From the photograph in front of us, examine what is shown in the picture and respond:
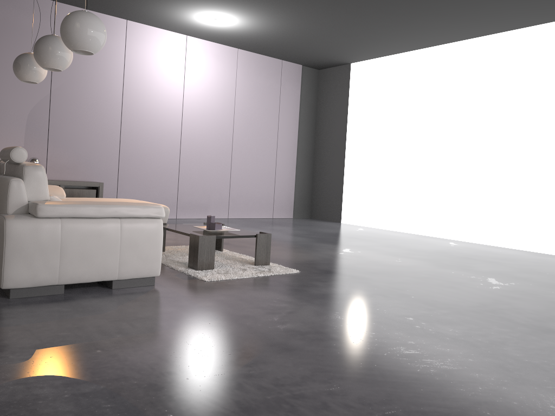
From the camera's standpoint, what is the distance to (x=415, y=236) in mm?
7376

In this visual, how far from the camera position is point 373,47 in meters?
7.89

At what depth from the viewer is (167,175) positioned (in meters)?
7.73

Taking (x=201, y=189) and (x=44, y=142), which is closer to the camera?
(x=44, y=142)

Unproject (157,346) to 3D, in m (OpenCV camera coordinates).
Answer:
(-0.51, 0.70, 2.07)

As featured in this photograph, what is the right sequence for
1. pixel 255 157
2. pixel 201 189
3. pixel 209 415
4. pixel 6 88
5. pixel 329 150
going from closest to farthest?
pixel 209 415 → pixel 6 88 → pixel 201 189 → pixel 255 157 → pixel 329 150

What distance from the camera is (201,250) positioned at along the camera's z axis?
368 centimetres

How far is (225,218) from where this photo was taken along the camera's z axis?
27.8ft

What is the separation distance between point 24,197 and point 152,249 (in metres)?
0.82

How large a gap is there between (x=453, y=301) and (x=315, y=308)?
3.37 feet

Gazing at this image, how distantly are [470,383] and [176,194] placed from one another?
254 inches

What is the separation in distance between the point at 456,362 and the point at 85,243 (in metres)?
2.11

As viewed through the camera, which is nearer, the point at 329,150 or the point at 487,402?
the point at 487,402

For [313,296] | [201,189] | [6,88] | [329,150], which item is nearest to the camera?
[313,296]

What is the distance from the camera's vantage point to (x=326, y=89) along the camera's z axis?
9.51 metres

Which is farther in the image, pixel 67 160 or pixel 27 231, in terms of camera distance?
pixel 67 160

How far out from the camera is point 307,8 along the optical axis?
247 inches

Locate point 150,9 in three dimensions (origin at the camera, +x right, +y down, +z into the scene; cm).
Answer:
(-177, -243, 667)

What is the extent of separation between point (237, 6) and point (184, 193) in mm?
3111

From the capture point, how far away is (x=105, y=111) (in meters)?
7.07

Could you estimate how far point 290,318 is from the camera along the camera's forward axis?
2.61 metres

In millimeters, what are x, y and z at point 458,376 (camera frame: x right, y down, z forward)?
(732, 775, 1937)

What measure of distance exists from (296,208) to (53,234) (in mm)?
6945
